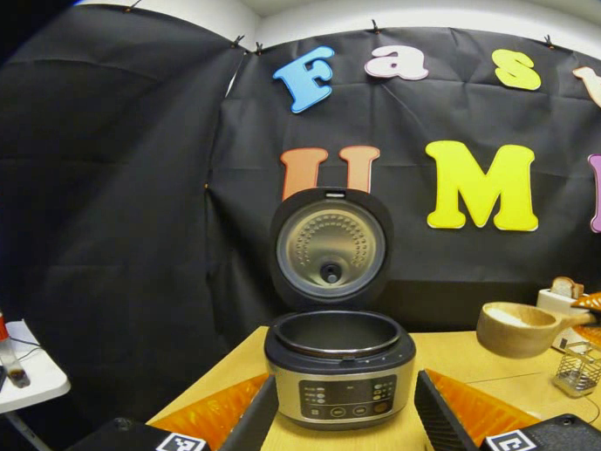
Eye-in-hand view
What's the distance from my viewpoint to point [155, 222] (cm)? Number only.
79.1

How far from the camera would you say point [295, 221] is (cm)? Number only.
46.2

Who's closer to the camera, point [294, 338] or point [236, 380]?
point [294, 338]

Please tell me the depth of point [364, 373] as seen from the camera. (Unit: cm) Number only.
26.3

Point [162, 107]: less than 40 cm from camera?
No.

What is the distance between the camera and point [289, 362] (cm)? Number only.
29.3

